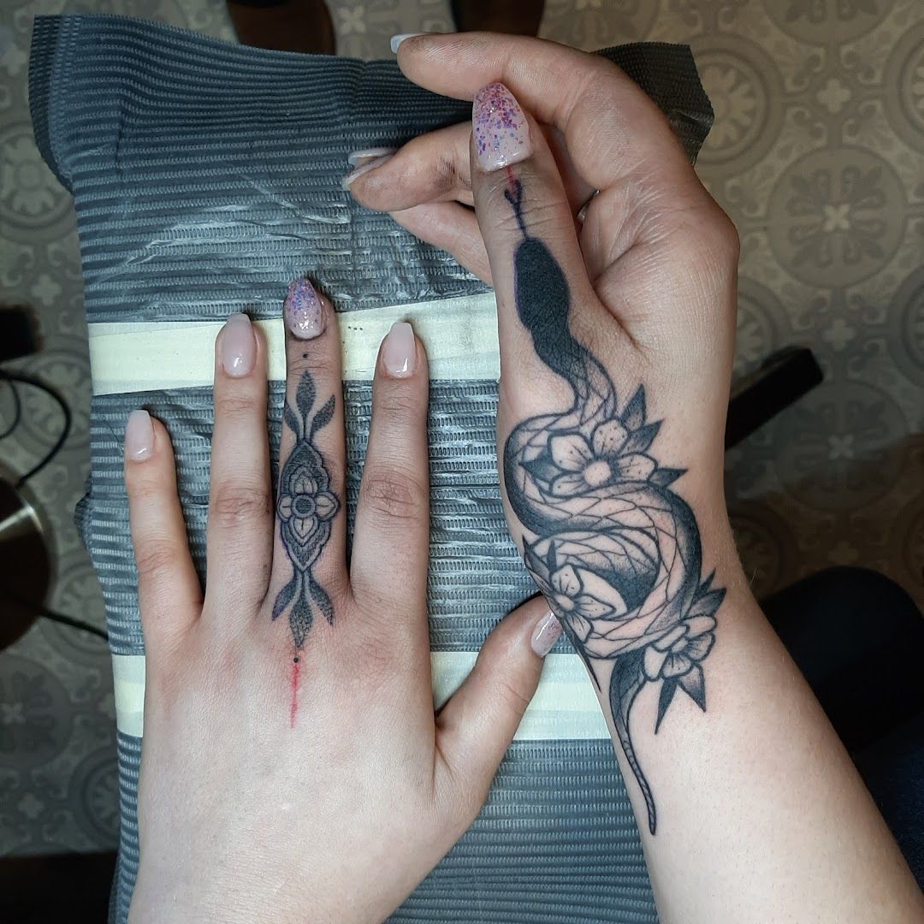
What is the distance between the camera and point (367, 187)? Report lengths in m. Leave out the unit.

0.292

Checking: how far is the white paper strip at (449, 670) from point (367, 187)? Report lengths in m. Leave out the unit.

0.126

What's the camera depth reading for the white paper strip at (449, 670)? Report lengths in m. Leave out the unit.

0.304

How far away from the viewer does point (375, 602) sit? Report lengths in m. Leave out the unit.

0.292

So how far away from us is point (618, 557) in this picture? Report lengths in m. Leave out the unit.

0.273

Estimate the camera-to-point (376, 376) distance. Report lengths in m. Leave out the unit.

0.298

